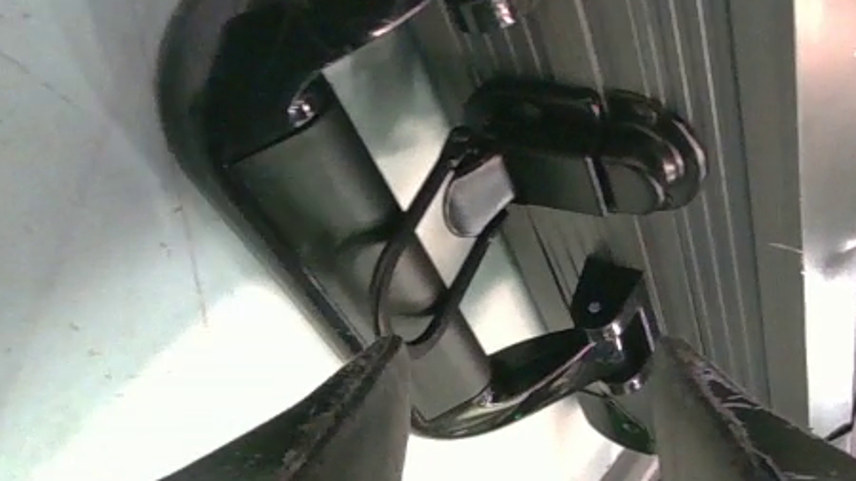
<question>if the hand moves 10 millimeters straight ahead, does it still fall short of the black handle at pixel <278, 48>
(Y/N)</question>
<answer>Y</answer>
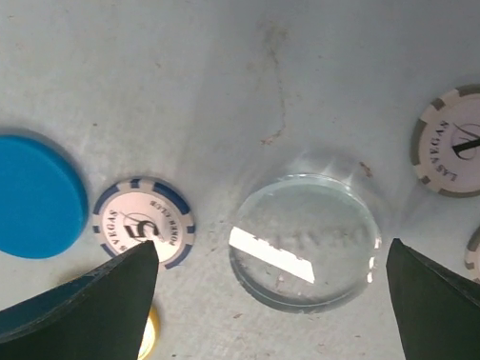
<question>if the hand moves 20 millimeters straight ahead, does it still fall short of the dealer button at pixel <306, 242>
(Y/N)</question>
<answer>N</answer>
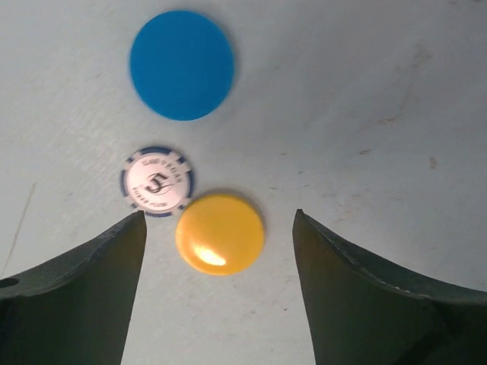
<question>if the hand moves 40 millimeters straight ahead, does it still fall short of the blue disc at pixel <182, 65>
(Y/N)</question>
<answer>Y</answer>
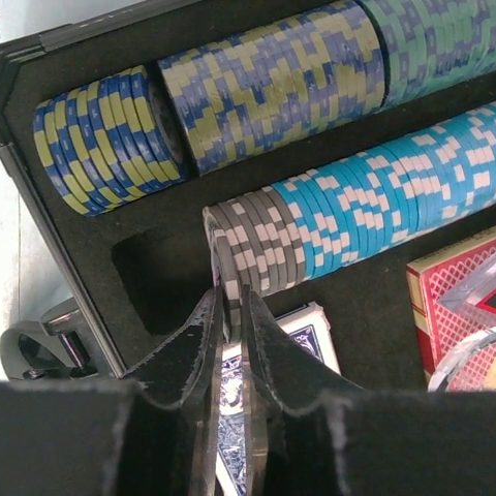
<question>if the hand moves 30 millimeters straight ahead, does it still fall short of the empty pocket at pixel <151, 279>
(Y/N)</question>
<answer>N</answer>
